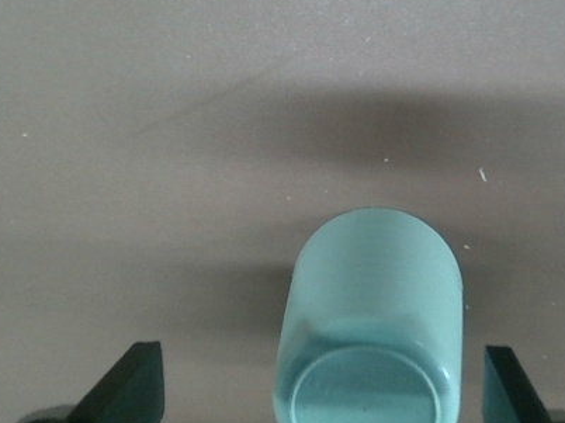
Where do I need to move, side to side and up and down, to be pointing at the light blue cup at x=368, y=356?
1.2 cm right, 0.8 cm up.
